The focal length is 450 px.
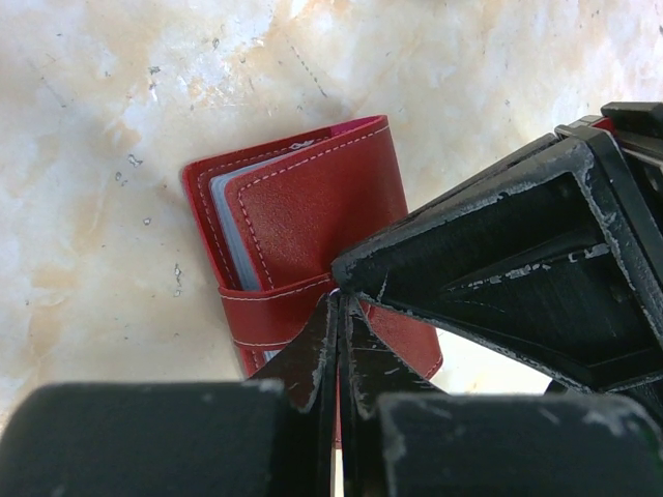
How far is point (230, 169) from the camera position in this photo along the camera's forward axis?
0.494 feet

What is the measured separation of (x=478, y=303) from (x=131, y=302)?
0.108 meters

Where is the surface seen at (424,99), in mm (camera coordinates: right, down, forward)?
(40, -65, 194)

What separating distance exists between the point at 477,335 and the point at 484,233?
0.100ft

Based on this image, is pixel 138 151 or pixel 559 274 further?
pixel 138 151

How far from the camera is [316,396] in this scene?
2.80 inches

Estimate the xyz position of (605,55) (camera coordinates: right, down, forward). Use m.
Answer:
(0.162, -0.114, 0.259)

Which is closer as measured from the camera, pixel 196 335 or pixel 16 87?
pixel 16 87

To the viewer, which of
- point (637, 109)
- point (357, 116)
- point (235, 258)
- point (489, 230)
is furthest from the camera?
point (357, 116)

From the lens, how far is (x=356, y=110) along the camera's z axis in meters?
0.177

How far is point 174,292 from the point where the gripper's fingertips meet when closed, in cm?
5.5

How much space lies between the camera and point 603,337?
119mm

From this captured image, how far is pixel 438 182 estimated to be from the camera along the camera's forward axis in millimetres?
206

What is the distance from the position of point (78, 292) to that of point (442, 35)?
17.4 centimetres

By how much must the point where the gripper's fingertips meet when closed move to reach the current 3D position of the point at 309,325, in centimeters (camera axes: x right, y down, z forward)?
(-0.8, 0.0, -3.5)

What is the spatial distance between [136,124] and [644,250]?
0.462 ft

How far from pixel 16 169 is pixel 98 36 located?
4.4cm

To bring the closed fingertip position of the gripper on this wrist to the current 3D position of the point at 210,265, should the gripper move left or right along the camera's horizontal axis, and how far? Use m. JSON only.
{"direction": "left", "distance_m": 0.044}

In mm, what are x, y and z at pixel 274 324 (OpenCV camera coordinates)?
(-19, 25, 146)

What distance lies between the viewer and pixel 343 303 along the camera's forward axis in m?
0.134

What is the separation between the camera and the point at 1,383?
130 millimetres

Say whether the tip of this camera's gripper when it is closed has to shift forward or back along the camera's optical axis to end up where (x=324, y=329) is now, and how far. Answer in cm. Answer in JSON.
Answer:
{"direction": "back", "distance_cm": 3.9}

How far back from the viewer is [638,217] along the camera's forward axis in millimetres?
96

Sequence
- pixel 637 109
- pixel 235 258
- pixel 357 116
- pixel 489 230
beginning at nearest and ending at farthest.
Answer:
pixel 637 109
pixel 489 230
pixel 235 258
pixel 357 116

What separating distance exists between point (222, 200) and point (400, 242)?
5.6 cm

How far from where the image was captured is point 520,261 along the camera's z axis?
4.64 inches
